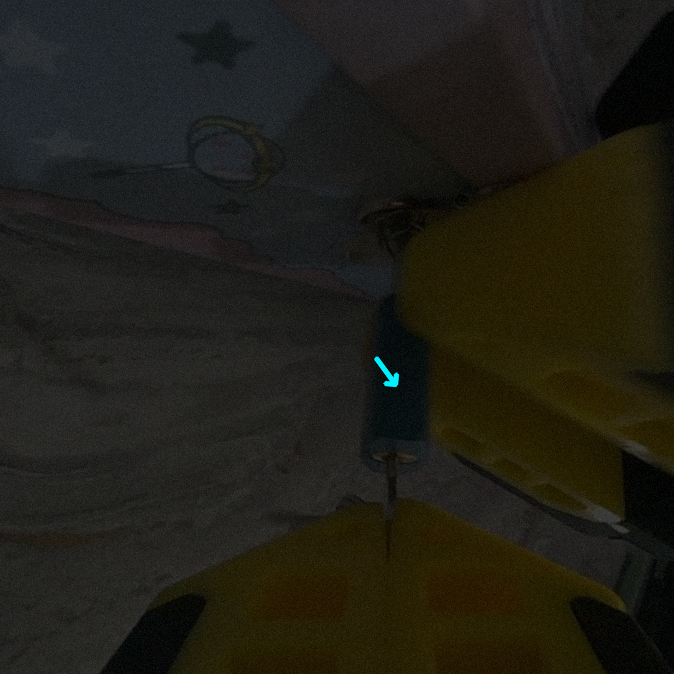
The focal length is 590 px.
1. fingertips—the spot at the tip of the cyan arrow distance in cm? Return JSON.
{"value_cm": 2.5}
